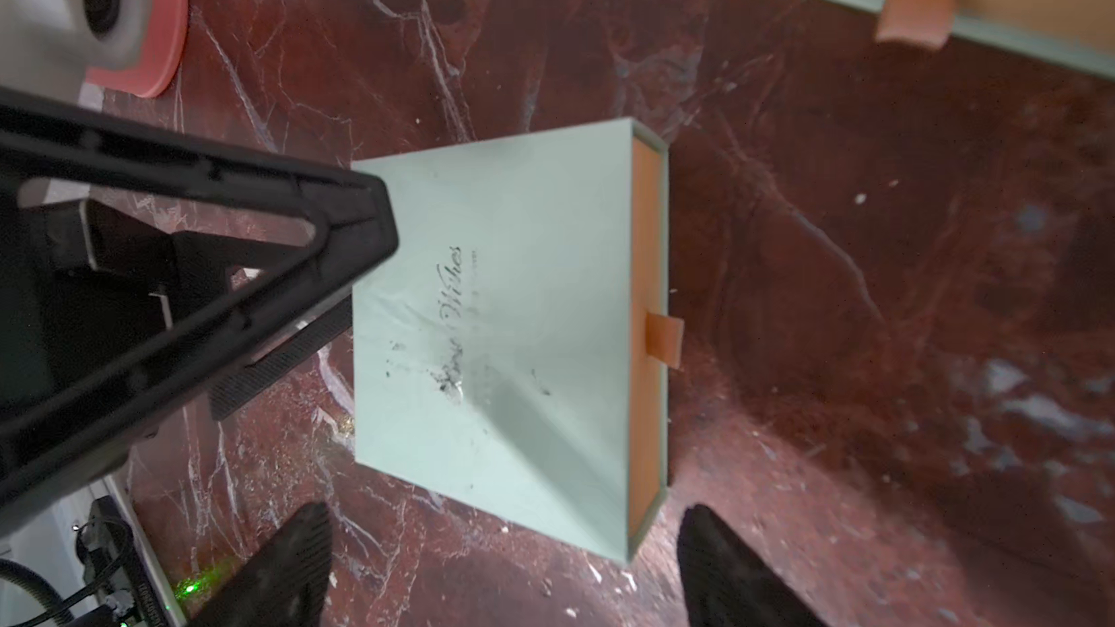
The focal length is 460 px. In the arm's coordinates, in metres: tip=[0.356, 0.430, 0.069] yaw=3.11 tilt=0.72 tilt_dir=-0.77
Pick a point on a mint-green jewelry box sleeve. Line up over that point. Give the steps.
Mint-green jewelry box sleeve: at (494, 313)
Going straight down, the gripper lands at: (543, 488)
Gap right in the picture ≈ -0.013 m
Gap up in the picture ≈ 0.039 m
Picture right, in the arm's axes = (cos(yaw), sin(yaw)) = (cos(3.11), sin(3.11)) = (-1.000, 0.032)
Picture up, in the arm's axes = (-sin(yaw), cos(yaw)) = (-0.032, -1.000)
Move = gap right × picture right + gap up × picture up = -0.013 × (-1.000, 0.032) + 0.039 × (-0.032, -1.000) = (0.012, -0.039) m
Target = tip + move = (0.356, 0.430) + (0.012, -0.039) = (0.368, 0.391) m
Distance to move = √(0.012² + (-0.039)²) = 0.041 m
Lined up before moving (within 0.02 m)? 0.041 ≥ 0.02, so no
